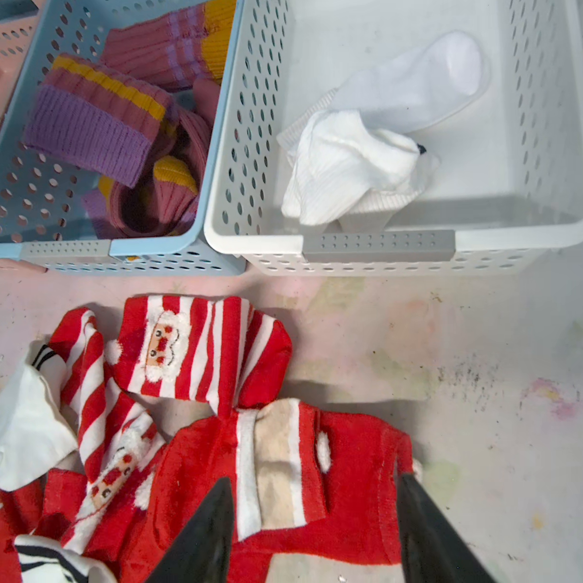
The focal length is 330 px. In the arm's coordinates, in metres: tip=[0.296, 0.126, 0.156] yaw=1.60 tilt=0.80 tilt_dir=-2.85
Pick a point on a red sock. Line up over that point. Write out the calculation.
Red sock: at (340, 470)
Spot straight below the gripper: (358, 446)
Error right in the image ~ -0.013 m
Error up in the image ~ -0.016 m
Image right, in the arm's axes = (cos(yaw), sin(yaw)) = (cos(1.60), sin(1.60)) = (-0.029, 1.000)
Image up, in the arm's axes = (-sin(yaw), cos(yaw)) = (-1.000, -0.029)
Move = error right * image right + error up * image up = -0.013 * (-0.029, 1.000) + (-0.016) * (-1.000, -0.029) = (0.016, -0.013) m
Goal = tip + move = (0.296, 0.126) + (0.016, -0.013) = (0.312, 0.113) m
Length of the move = sqrt(0.016**2 + (-0.013)**2) = 0.021 m
Lined up before moving (within 0.02 m)? 0.021 >= 0.02, so no
